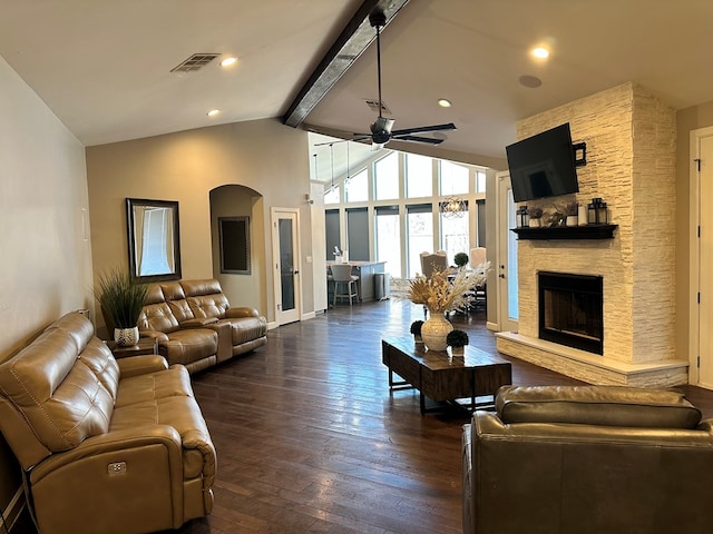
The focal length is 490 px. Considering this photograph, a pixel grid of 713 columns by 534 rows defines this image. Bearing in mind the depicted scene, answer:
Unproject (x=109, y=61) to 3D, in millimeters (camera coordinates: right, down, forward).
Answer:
(-1724, -1436, 3406)

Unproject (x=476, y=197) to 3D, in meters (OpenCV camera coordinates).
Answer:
(2.83, -1.65, 11.53)

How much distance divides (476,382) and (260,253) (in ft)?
17.3

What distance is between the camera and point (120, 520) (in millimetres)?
2264

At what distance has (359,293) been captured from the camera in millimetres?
11297

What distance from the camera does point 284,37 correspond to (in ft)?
14.6

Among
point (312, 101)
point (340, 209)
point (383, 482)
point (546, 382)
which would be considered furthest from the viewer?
point (340, 209)

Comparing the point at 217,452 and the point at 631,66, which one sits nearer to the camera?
the point at 217,452

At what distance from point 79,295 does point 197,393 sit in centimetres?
162

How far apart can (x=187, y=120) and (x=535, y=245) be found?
4632 mm

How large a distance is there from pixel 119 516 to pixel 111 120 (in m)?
4.03

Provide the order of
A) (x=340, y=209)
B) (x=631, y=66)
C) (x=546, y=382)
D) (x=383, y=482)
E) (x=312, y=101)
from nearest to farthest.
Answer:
(x=383, y=482)
(x=631, y=66)
(x=546, y=382)
(x=312, y=101)
(x=340, y=209)

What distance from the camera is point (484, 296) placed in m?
9.47

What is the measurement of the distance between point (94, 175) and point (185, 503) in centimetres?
471

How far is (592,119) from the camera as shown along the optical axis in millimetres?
4730

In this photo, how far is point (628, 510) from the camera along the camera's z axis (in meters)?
1.74

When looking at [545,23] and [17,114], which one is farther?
[545,23]

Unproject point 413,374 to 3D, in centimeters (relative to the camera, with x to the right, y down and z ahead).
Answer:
(48, 89, 405)

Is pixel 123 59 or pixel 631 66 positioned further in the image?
pixel 631 66

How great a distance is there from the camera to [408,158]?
1260cm

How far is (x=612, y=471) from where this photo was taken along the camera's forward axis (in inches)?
68.3

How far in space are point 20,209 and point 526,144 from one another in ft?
15.1

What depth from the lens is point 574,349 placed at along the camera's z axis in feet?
16.8
